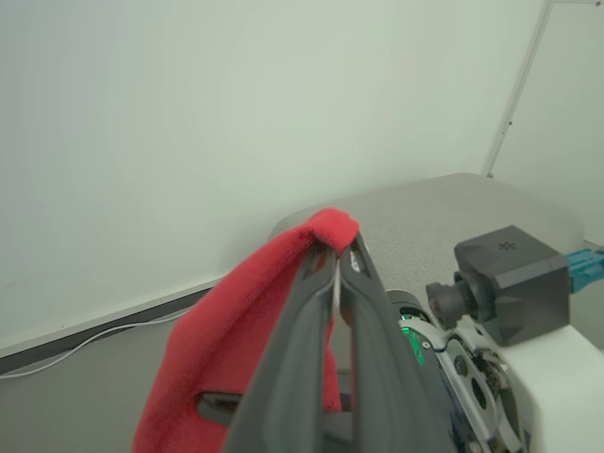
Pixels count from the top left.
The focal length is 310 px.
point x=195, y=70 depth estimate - 23.5 inches
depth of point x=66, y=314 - 24.8 inches
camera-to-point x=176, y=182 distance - 26.3 inches
